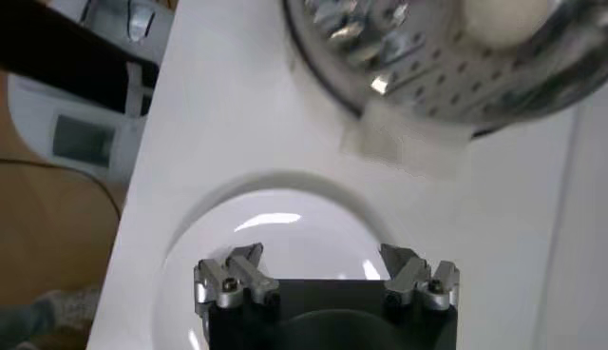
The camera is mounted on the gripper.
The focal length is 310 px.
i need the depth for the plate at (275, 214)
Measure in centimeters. 41.2 centimeters.
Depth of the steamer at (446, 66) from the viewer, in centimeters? 29.7 centimeters.
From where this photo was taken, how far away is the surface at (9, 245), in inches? 42.9 inches.
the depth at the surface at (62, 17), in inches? 26.7 inches.
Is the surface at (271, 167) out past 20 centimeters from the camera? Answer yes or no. Yes.
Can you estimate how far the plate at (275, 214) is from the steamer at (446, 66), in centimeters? 26.1 centimeters.
